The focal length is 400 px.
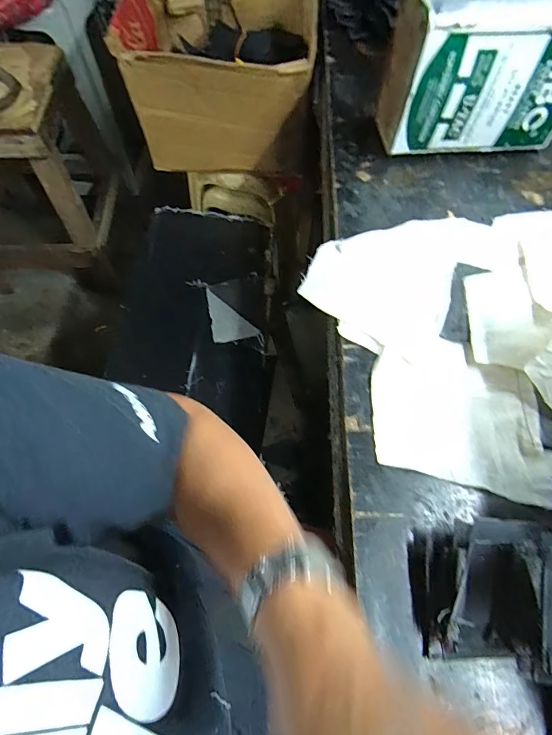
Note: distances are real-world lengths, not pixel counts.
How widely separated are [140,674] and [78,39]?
5.170 ft

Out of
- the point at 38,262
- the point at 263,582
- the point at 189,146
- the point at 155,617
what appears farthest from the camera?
the point at 38,262

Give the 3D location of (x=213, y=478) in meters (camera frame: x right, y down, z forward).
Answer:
(-0.040, 0.074, 0.252)

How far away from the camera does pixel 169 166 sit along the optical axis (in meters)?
0.96

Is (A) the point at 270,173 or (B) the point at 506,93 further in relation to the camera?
(A) the point at 270,173

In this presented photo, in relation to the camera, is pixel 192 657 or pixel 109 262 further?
pixel 109 262

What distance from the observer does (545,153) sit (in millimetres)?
600

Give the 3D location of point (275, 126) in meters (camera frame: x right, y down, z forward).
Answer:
(-0.001, -0.456, 0.810)

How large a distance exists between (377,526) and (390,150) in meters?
0.50

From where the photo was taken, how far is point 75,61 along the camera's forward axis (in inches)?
50.29

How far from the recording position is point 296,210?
994 millimetres

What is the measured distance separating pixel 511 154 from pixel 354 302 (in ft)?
1.17

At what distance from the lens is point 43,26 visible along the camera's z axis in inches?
47.51

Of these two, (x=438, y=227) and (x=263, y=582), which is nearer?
(x=263, y=582)

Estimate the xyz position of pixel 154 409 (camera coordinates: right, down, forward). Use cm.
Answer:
(-8.6, 3.2, 27.8)

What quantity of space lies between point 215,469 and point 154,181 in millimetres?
1596

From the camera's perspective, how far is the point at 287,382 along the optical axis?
1226 mm

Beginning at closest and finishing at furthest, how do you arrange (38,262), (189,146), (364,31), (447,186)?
(447,186) < (364,31) < (189,146) < (38,262)

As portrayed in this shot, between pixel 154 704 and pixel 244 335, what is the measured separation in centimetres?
57.7

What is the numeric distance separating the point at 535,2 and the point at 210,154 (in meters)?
0.62

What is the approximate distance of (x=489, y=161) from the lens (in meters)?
0.59

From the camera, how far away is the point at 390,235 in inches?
19.37

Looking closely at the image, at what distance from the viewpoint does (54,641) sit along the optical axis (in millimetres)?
161
